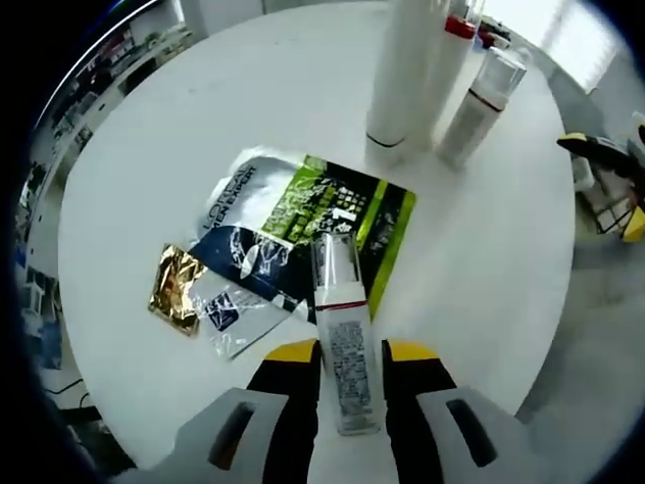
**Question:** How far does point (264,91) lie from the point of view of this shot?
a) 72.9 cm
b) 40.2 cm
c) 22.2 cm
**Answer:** c

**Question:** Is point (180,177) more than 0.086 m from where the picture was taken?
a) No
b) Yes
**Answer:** b

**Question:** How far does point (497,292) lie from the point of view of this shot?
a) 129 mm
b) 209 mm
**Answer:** a

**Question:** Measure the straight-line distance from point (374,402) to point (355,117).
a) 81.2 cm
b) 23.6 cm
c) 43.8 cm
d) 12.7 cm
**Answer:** b

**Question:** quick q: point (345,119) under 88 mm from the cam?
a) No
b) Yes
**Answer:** a

